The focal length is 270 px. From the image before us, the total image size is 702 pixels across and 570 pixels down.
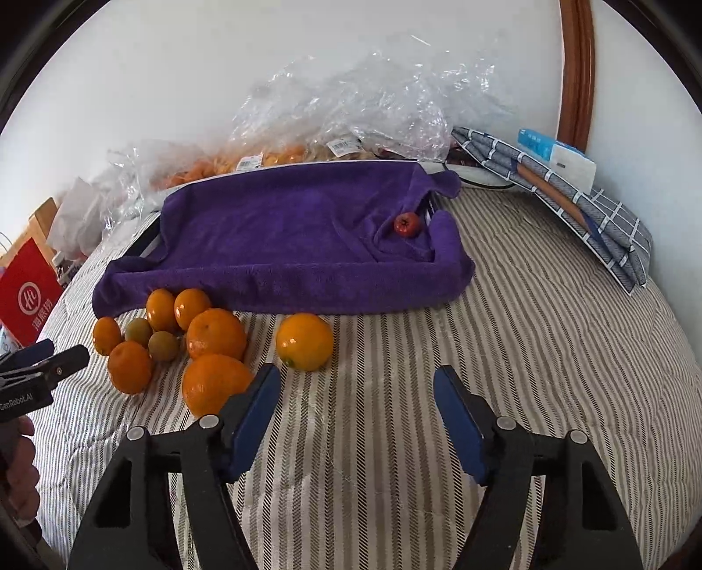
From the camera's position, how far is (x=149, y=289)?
189 millimetres

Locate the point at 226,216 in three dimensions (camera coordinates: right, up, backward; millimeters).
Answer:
(-161, 102, -298)

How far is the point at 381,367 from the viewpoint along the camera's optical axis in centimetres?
15.9

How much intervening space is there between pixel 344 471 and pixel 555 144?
43.0 cm

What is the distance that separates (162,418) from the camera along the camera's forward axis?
5.24 inches

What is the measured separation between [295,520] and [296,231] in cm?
23.9

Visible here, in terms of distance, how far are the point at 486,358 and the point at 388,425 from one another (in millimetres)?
77

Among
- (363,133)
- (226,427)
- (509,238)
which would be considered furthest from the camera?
(363,133)

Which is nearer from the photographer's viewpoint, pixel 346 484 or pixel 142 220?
pixel 346 484

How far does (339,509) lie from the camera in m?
0.10

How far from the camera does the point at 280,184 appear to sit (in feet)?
1.05

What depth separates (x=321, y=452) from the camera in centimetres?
12.4

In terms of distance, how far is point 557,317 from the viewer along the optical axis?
17.3 cm

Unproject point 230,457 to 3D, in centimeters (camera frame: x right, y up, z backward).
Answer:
(-3.6, -4.6, -6.2)

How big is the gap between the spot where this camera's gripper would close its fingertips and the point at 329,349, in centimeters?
3.1

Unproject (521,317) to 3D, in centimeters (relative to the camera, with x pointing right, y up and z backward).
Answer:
(12.6, -1.4, -17.8)

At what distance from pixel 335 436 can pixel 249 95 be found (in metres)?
0.53

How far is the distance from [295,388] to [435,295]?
0.11 m

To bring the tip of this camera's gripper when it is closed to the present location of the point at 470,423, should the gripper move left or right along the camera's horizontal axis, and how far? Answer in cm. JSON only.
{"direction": "right", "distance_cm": 3.5}

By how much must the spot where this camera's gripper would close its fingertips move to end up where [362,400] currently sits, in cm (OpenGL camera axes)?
(0.3, -2.2, -1.6)

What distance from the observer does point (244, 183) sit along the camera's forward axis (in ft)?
1.06

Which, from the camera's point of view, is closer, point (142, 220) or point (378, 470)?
point (378, 470)

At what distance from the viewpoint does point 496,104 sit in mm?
215

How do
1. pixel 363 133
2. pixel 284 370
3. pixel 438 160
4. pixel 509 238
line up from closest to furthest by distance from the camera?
pixel 284 370 < pixel 509 238 < pixel 438 160 < pixel 363 133

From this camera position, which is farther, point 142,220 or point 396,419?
point 142,220

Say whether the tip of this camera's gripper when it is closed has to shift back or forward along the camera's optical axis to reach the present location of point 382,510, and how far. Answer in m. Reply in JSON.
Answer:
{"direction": "back", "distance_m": 0.028}
